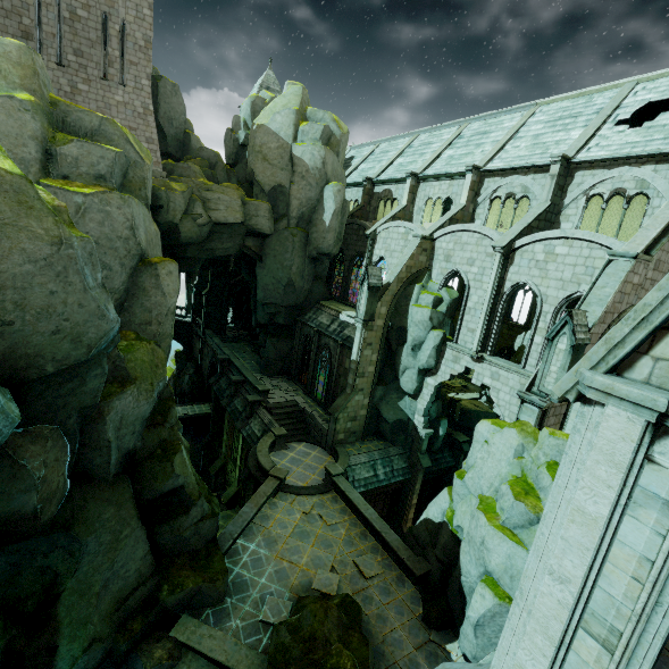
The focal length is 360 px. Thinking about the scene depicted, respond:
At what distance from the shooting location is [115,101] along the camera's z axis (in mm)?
22648

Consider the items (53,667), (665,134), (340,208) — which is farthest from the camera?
(340,208)

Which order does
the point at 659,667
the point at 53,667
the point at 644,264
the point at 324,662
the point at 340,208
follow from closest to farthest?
1. the point at 659,667
2. the point at 324,662
3. the point at 53,667
4. the point at 644,264
5. the point at 340,208

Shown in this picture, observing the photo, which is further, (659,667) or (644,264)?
(644,264)

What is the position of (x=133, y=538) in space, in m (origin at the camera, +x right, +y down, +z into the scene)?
(-7.05, 7.15, 12.61)

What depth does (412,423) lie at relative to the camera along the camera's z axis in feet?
85.2

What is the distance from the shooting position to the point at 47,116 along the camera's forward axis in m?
13.7

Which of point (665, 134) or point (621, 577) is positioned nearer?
point (621, 577)

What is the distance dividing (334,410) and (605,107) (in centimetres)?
2482

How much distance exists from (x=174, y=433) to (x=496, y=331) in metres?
17.6

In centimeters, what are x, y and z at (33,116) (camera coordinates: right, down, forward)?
(-1085, -786, 1283)

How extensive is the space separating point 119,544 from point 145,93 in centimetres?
2608

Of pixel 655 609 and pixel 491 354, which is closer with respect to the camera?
pixel 655 609

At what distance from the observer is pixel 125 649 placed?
38.2ft

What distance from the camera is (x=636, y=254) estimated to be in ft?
47.2

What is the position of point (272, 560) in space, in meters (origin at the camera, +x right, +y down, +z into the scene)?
(-2.81, 10.10, 16.25)

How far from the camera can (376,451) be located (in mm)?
25407

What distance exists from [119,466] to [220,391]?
2016 centimetres

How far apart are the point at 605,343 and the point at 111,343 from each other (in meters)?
11.4

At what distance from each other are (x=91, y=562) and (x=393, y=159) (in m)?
36.7

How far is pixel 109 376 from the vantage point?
40.8 ft

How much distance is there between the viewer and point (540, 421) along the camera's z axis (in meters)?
14.2

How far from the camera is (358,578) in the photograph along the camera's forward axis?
16177mm
